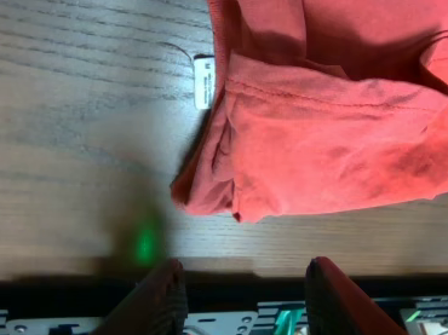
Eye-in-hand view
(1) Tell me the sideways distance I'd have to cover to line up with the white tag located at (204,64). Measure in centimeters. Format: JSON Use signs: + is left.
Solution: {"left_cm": 2.0}
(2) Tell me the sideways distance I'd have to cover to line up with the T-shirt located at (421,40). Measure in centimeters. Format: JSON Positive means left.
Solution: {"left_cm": -8.4}
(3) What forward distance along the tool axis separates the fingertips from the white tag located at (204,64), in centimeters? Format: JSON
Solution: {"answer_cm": 12.2}
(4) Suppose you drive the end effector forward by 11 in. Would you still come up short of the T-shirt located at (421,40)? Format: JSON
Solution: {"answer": false}
